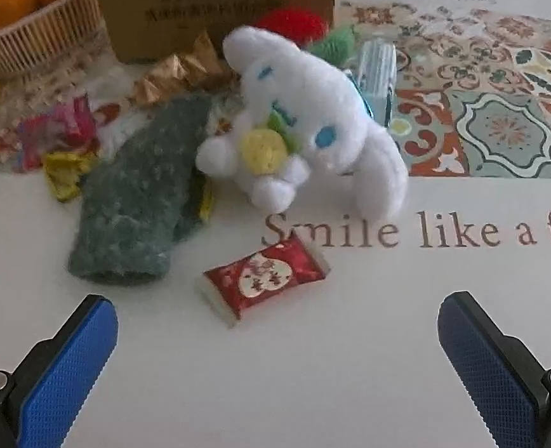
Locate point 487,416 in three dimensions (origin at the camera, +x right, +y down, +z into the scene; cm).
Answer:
(5.1, 4.8, 7.7)

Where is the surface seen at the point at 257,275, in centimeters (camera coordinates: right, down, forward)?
(-0.9, 2.6, 20.0)

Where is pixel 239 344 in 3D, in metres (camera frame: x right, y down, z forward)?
(-0.018, 0.063, 0.197)

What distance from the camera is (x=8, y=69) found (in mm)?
400

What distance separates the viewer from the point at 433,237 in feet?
0.723

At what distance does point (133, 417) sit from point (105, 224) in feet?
0.363

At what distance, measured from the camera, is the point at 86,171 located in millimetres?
264

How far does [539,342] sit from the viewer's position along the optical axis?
0.173 meters

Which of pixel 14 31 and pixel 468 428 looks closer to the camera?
pixel 468 428

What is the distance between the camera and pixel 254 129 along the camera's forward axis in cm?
21.0

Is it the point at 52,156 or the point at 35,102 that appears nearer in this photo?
the point at 52,156

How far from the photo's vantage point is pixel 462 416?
16.0 cm

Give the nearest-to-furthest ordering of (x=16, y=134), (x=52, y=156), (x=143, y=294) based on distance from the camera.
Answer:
(x=143, y=294) < (x=52, y=156) < (x=16, y=134)

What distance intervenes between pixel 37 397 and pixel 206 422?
0.126m

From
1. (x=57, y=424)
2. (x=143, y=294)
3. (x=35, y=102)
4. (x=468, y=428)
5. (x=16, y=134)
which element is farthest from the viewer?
(x=35, y=102)

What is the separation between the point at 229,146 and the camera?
21.3 centimetres

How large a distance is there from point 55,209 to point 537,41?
20.52 inches

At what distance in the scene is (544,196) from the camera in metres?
0.225

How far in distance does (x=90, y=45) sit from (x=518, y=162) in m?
0.498

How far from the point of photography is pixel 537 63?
0.319 meters

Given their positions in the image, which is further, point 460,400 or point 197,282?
point 197,282

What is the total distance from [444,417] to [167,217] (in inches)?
7.20

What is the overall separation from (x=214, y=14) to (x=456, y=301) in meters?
0.318
